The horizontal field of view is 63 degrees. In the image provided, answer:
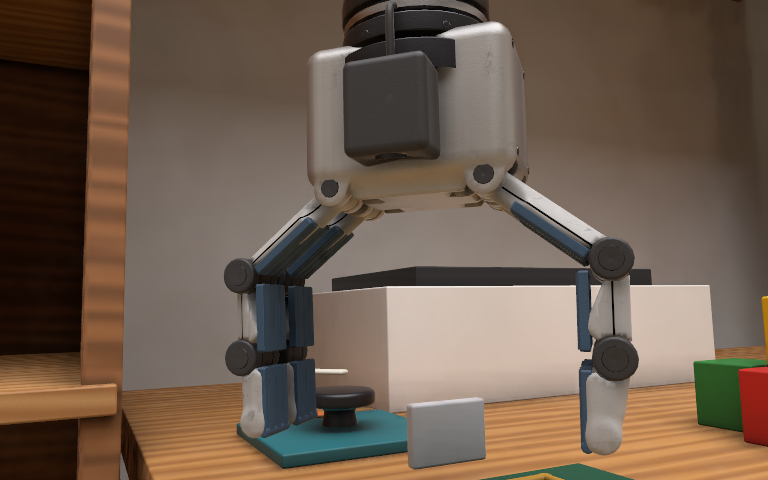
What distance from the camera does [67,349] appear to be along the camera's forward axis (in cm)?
87.4

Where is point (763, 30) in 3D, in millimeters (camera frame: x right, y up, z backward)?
(1276, 705, -2098)

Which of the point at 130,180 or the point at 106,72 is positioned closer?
the point at 106,72

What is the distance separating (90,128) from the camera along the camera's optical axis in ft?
1.562

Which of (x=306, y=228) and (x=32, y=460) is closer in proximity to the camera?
(x=306, y=228)

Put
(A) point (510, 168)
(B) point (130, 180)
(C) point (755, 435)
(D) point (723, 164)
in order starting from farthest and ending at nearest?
(D) point (723, 164) > (B) point (130, 180) > (C) point (755, 435) > (A) point (510, 168)

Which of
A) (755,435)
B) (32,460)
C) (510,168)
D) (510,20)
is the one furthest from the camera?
(510,20)

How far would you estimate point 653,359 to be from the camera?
803 millimetres

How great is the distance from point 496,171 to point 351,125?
5.6 centimetres

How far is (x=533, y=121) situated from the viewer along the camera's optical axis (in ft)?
5.306

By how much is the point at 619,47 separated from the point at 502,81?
68.87 inches

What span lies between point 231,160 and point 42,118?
41.1 cm

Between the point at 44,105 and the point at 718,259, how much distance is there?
180.2 cm

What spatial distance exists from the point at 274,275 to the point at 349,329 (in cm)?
47.2

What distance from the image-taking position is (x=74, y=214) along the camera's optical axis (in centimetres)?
89.7

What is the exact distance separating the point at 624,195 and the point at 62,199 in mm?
1407

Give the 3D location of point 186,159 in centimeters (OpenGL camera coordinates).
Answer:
(-38.7, 15.8, -122.2)

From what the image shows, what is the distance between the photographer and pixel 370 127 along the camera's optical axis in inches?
8.74

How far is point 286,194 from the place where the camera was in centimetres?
130.4

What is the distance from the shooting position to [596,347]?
0.212 meters

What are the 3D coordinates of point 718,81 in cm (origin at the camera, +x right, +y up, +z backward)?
(105.4, 49.9, -196.5)

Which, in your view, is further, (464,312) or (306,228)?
(464,312)

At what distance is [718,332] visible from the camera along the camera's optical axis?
183.9 cm
